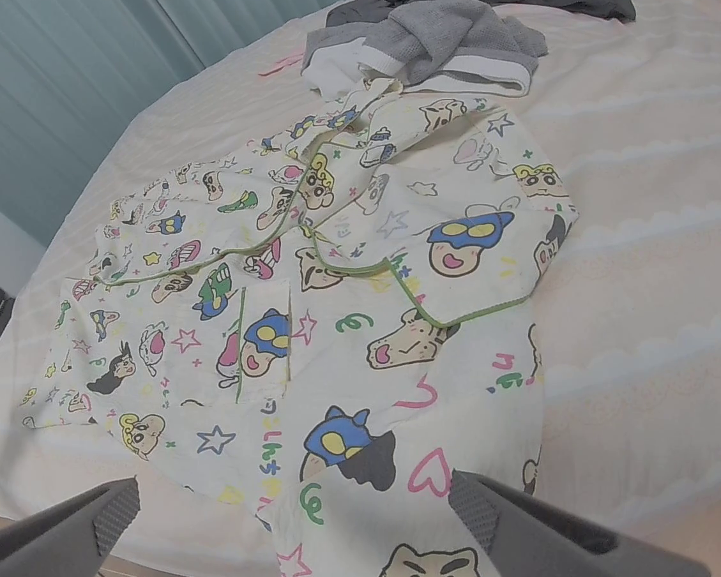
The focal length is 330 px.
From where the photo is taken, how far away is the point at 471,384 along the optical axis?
6.03 inches

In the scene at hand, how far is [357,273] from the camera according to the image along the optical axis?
21.3 centimetres

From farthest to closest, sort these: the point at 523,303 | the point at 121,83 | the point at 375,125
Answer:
the point at 121,83 > the point at 375,125 > the point at 523,303

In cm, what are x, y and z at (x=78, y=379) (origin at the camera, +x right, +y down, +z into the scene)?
(-29.7, 9.5, 26.0)

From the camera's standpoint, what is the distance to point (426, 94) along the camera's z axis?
356 mm

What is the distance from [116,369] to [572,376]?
35.7cm

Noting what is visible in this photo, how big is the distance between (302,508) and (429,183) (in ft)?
0.788

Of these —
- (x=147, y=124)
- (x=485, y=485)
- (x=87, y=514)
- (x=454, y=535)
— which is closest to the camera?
(x=87, y=514)

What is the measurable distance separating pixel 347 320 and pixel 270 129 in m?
0.375

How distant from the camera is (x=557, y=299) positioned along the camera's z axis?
0.595 feet

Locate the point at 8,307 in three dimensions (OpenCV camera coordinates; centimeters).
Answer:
(-204.0, 6.8, 123.9)

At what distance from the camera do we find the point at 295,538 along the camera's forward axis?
0.143 metres

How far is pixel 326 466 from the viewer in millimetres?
156

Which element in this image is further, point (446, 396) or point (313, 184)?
point (313, 184)

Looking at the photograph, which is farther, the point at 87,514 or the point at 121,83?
the point at 121,83

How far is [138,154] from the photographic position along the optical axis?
2.304 ft

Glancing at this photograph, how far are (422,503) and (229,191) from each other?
0.362 meters

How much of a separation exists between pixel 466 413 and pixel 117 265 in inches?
17.62

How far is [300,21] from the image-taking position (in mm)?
955

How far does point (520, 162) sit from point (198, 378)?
0.962ft

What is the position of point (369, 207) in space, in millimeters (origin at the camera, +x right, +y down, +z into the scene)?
(8, -63, 258)

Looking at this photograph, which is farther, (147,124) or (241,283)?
(147,124)

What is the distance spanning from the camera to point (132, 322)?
28.5cm
